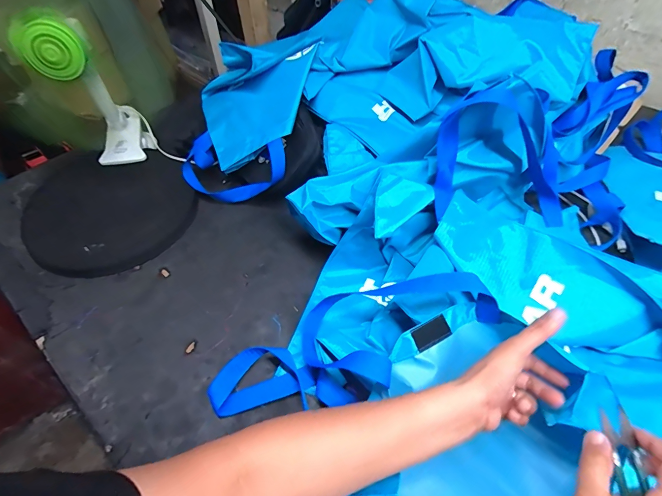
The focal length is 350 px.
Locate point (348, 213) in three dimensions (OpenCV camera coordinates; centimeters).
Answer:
(2.6, -5.0, 51.9)

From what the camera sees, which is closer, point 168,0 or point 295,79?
point 295,79

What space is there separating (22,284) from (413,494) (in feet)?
2.038

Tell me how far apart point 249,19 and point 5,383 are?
4.091 ft

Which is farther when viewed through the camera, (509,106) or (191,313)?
(191,313)

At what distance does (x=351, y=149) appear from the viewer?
581mm

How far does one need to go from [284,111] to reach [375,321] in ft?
1.269

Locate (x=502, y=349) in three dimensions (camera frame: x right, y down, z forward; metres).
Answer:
(0.158, 0.094, 0.326)

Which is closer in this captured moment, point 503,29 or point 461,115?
point 461,115

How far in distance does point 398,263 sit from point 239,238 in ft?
0.903

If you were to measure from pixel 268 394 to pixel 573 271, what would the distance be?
431mm

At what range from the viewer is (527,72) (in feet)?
1.780

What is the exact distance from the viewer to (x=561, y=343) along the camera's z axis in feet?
1.561

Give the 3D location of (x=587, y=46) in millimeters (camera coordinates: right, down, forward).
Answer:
(388, -304, 535)

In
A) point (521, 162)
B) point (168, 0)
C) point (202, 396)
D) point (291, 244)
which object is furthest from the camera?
point (168, 0)

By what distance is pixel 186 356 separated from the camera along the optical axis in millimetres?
479

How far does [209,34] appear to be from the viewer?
1.173 meters

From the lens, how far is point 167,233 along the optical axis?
59.9cm

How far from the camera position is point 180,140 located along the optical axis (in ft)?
2.578

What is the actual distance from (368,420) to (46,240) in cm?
58.6

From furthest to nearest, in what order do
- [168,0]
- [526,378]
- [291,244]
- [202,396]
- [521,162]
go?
[168,0] > [291,244] > [521,162] > [202,396] > [526,378]

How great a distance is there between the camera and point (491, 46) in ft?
1.827

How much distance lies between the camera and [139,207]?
0.640 meters
